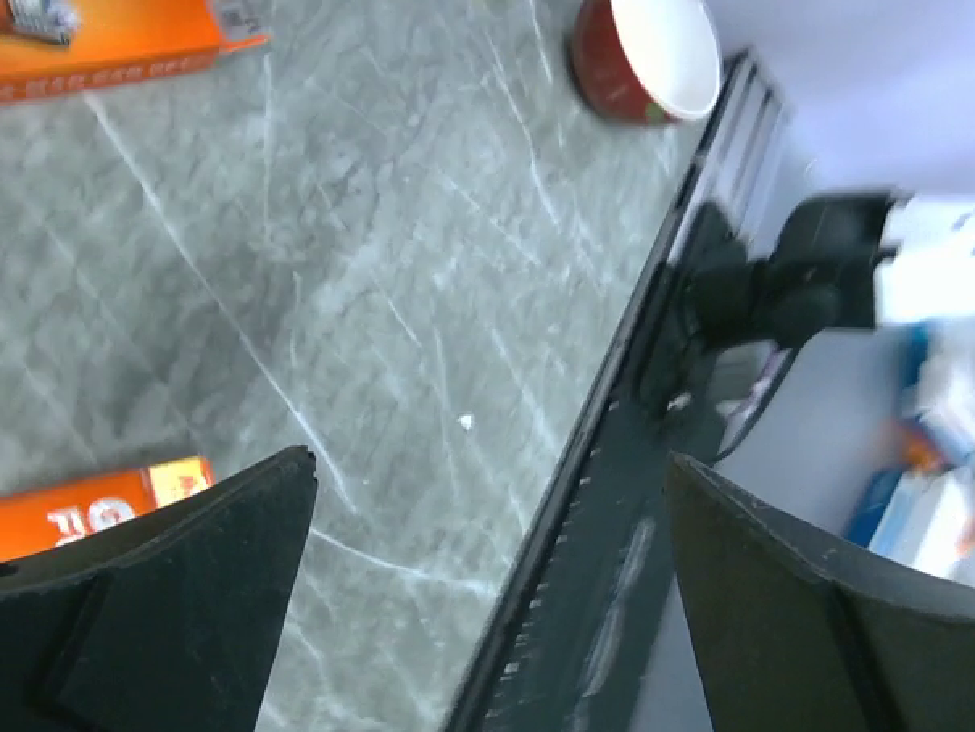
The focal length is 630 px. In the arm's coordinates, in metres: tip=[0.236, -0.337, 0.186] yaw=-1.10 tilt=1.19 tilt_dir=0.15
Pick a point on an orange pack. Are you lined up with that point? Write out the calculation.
Orange pack: pixel (55, 516)
Spot straight below the gripper: (262, 484)
Gap right in the picture ~ -0.076 m
Gap up in the picture ~ -0.015 m
Picture right, in the arm's axes = (cos(yaw), sin(yaw)) = (cos(-1.10), sin(-1.10)) = (0.454, -0.891)
Picture up, in the arm's axes = (-sin(yaw), cos(yaw)) = (0.891, 0.454)
Move = gap right * picture right + gap up * picture up = -0.076 * (0.454, -0.891) + (-0.015) * (0.891, 0.454) = (-0.048, 0.061) m
Goal = tip + move = (0.236, -0.337) + (-0.048, 0.061) = (0.188, -0.276) m
Length of the move = sqrt((-0.048)**2 + 0.061**2) = 0.078 m
Lined up (within 0.02 m)? 0.078 >= 0.02, so no
